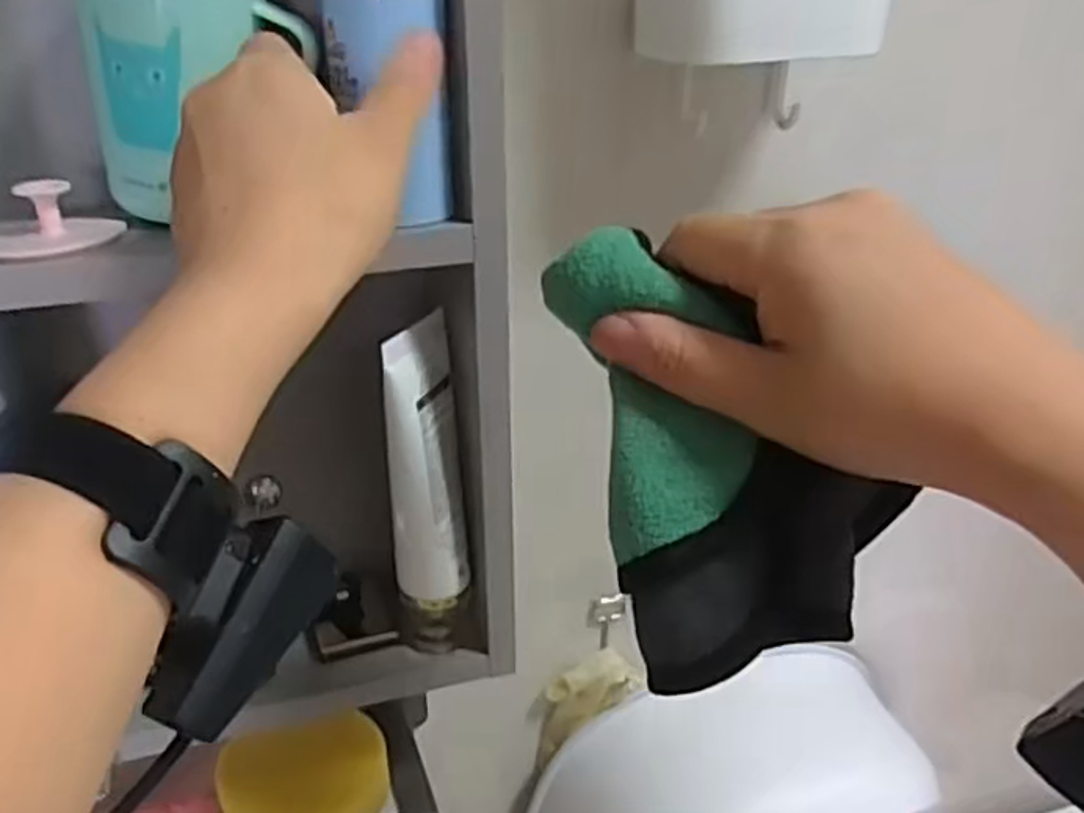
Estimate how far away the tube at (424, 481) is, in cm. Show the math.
Edges: (413, 324), (438, 652)
Real span ≈ 16.7 cm
Span in pixels = √((438 − 413)² + (652 − 324)²) = 329 px
Focal length ≈ 910 px
Distance from the camera = focal length × real span ÷ span in pixels = 910 × 16.7 ÷ 329 = 46.2 cm
